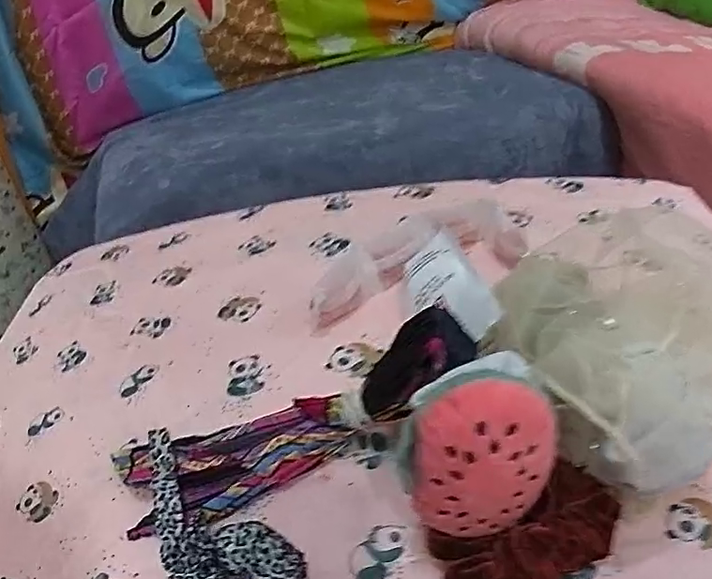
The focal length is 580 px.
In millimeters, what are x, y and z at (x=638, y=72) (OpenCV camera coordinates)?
(365, -319, 695)

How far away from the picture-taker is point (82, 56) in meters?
0.808

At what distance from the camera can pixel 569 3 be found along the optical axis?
1.015 m

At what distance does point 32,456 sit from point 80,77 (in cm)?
70.4

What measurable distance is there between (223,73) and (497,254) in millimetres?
722

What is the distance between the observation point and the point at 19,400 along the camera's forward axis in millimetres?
400

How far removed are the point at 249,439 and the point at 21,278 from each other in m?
0.689

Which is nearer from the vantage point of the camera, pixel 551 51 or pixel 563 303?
pixel 563 303

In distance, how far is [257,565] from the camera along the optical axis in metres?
0.232

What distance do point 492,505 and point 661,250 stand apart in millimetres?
152

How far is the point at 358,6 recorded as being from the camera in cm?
95.0

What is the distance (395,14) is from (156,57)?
425 mm

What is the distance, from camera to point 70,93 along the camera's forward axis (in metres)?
0.835

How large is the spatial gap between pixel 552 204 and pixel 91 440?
0.411 metres

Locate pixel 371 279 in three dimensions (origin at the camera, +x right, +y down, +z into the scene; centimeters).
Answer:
(1.1, -0.7, 40.5)

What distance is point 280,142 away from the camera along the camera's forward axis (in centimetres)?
70.8

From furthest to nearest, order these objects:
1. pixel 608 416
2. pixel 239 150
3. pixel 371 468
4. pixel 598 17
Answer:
1. pixel 598 17
2. pixel 239 150
3. pixel 371 468
4. pixel 608 416

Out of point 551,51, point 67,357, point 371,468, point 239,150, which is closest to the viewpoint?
point 371,468

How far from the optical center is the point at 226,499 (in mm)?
277

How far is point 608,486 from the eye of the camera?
231 mm

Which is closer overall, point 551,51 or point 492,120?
point 492,120

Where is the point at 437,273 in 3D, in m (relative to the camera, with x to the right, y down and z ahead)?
(0.050, -0.010, 0.354)
